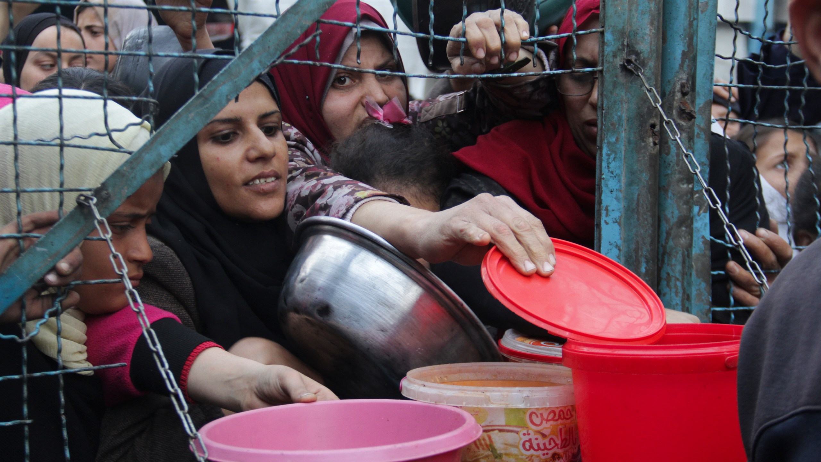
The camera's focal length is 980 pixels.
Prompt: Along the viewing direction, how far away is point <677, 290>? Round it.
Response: 140 centimetres or so.

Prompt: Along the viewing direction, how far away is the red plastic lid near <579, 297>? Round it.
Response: 120 centimetres or so.

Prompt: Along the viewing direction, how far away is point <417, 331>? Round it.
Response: 124 centimetres or so.

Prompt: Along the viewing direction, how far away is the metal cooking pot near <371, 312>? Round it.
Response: 123 centimetres or so.

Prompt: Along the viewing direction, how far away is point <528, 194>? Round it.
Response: 163 centimetres or so.

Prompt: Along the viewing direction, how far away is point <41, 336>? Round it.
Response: 118 centimetres or so.

